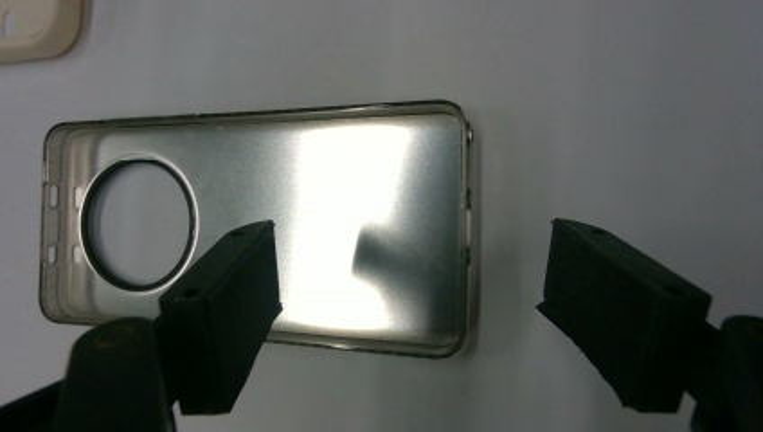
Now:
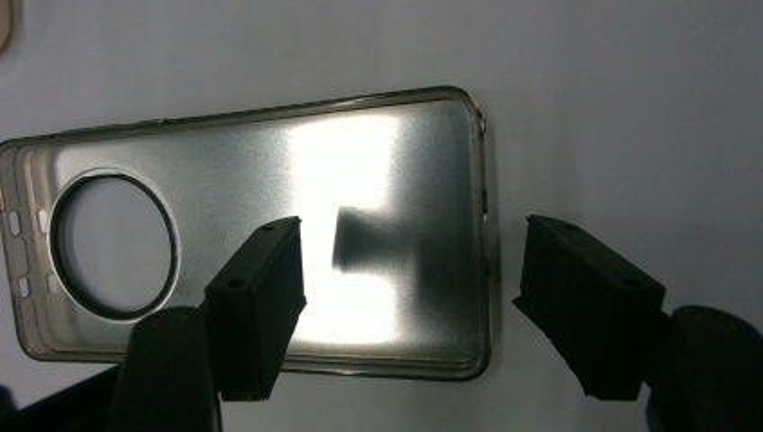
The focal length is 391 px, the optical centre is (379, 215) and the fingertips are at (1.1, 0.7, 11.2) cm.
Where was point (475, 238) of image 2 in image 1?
[459, 231]
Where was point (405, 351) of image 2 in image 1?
[390, 332]
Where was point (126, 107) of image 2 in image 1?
[168, 101]
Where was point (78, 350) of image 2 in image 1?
[90, 316]
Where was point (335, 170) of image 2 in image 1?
[343, 167]
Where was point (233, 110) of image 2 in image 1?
[259, 109]
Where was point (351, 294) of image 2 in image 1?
[345, 278]
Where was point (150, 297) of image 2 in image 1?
[163, 272]
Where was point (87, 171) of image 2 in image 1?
[125, 156]
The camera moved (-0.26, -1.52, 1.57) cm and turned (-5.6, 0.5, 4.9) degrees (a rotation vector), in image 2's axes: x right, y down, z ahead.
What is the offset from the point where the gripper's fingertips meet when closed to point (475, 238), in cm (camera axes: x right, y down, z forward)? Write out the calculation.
Match in image 1: (459, 231)
Lens distortion: small
Without the rotation = (459, 231) rotated by (5.6, -0.5, -4.9) degrees = (455, 186)
Parallax in y = 186 - 238 = -52 px
Pixels from centre = 186 - 215 = -29 px
Depth = (focal length * move down - pixels from centre * move ahead) / parallax = (391 * (-1.52) - (-29) * 1.57) / (-52) = (-594.32 - (-45.53)) / (-52) = -548.79 / (-52) = 10.6 cm
Right of the camera = (x - centre x) * depth / focal length = (475 - 379) * 10.6 / 391 = 2.6 cm
Down from the camera = (y - centre y) * depth / focal length = (238 - 215) * 10.6 / 391 = 0.6 cm
Offset = (right, down, depth) - fingertips = (2.6, 0.6, 10.6) - (1.1, 0.7, 11.2) = (1.5, -0.1, -0.6) cm
Would the fingertips close on that exact spot? yes
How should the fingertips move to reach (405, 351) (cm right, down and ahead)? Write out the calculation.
Match in image 1: (390, 332)
Lens distortion: small
Without the rotation = (390, 332) rotated by (5.6, -0.5, -4.9) degrees = (394, 290)
Parallax in y = 290 - 351 = -61 px
Pixels from centre = 290 - 215 = 75 px
Depth = (focal length * move down - pixels from centre * move ahead) / parallax = (391 * (-1.52) - 75 * 1.57) / (-61) = (-594.32 - 117.75) / (-61) = -712.07 / (-61) = 11.7 cm
Right of the camera = (x - centre x) * depth / focal length = (405 - 379) * 11.7 / 391 = 0.8 cm
Down from the camera = (y - centre y) * depth / focal length = (351 - 215) * 11.7 / 391 = 4.1 cm
Offset = (right, down, depth) - fingertips = (0.8, 4.1, 11.7) - (1.1, 0.7, 11.2) = (-0.3, 3.4, 0.5) cm
Would the fingertips close on that exact spot? no
